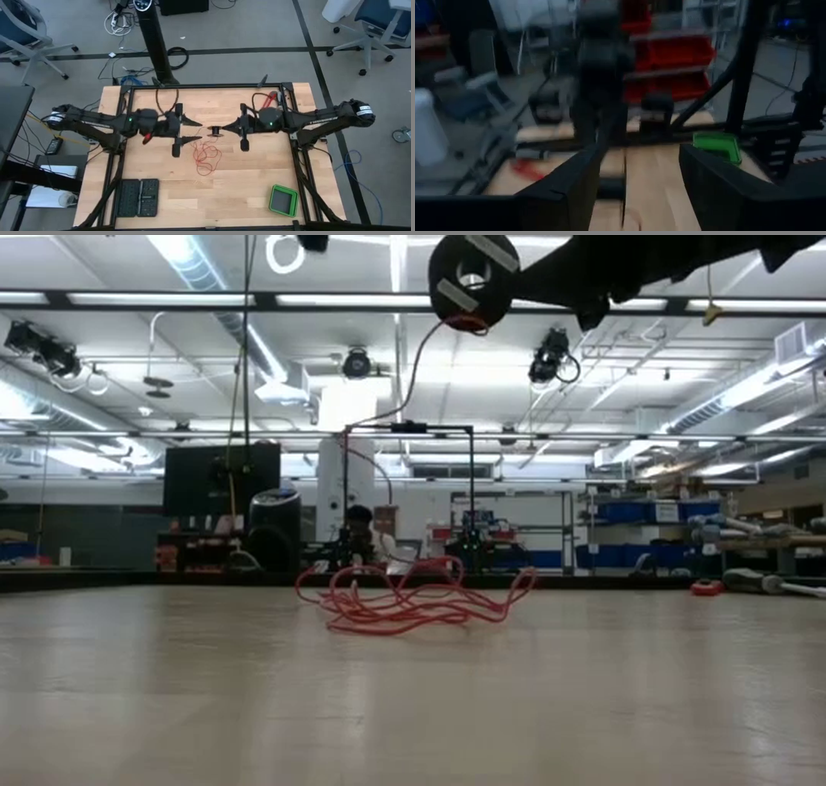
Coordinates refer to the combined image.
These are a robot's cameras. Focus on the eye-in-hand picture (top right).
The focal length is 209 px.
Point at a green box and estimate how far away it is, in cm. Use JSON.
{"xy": [717, 144], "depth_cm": 58.7}
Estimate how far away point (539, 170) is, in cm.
59.5
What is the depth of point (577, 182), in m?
0.067
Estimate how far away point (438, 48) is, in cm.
315.0
